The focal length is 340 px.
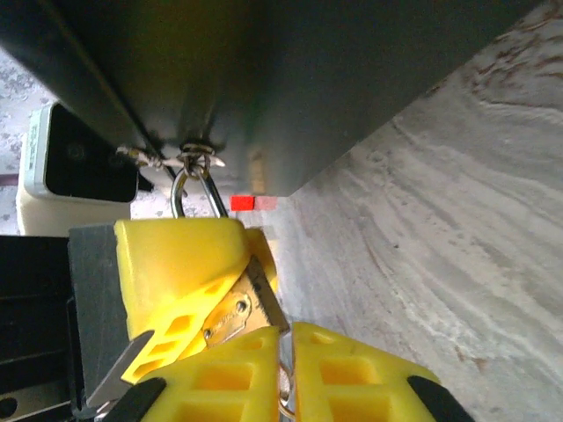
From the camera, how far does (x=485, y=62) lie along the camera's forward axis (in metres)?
0.092

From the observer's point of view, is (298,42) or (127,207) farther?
(127,207)

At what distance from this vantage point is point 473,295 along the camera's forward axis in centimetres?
9.9

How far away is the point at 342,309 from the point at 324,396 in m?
0.136

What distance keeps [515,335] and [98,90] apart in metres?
0.120

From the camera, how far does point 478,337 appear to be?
9.8cm

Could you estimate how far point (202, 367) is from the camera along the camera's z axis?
0.231ft

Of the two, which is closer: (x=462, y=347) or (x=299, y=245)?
(x=462, y=347)

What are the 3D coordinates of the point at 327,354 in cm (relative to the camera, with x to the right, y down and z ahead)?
(1.0, 3.0, 7.2)

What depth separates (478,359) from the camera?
97 mm

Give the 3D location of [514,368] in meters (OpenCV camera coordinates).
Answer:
(0.059, 0.040, 0.087)

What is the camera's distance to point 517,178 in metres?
0.084

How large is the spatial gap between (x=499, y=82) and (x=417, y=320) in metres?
0.082

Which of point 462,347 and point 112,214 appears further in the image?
point 112,214

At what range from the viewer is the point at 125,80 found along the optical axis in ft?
0.263

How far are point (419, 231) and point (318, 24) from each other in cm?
8.1

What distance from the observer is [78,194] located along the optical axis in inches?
5.84
